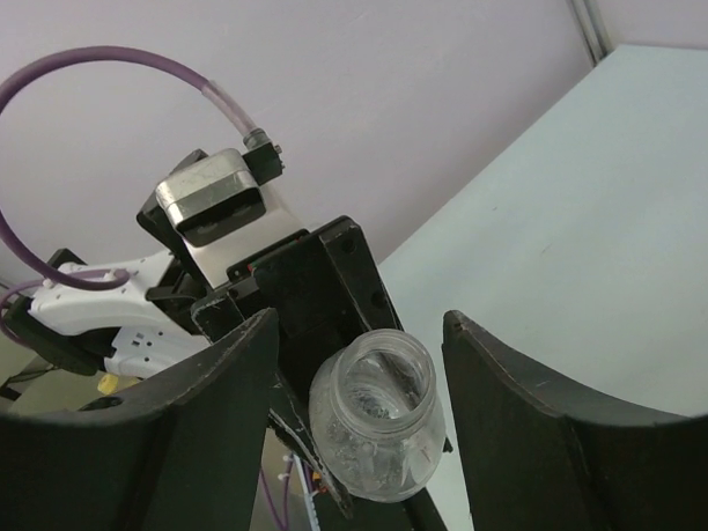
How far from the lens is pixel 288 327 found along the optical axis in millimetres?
258

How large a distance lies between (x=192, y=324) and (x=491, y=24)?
703 millimetres

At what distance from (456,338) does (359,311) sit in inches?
4.97

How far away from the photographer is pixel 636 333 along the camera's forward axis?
1.559 ft

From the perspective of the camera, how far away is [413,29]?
72.9 cm

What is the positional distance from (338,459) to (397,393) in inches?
2.63

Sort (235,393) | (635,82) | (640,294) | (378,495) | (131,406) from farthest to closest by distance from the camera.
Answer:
(635,82), (640,294), (378,495), (235,393), (131,406)

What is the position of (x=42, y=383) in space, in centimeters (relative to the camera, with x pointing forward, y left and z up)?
(78.8, 54.1, -20.5)

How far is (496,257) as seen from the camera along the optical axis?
67.2cm

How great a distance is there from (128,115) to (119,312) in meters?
0.369

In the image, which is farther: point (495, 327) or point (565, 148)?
point (565, 148)

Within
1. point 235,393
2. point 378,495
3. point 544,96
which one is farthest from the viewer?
point 544,96

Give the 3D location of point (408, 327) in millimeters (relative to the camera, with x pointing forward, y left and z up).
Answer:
(701, -85, -97)

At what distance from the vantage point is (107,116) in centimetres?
65.0

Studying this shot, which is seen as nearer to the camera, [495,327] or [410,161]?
[495,327]

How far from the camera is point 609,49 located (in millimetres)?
817

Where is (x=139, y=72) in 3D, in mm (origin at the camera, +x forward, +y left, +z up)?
(638, 303, 272)

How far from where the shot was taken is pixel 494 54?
0.791 metres

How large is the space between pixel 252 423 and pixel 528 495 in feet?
0.209

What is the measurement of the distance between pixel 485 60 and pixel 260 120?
1.340 feet

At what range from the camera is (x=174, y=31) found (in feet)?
2.076

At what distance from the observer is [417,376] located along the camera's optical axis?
0.146 metres

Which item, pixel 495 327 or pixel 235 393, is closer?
pixel 235 393
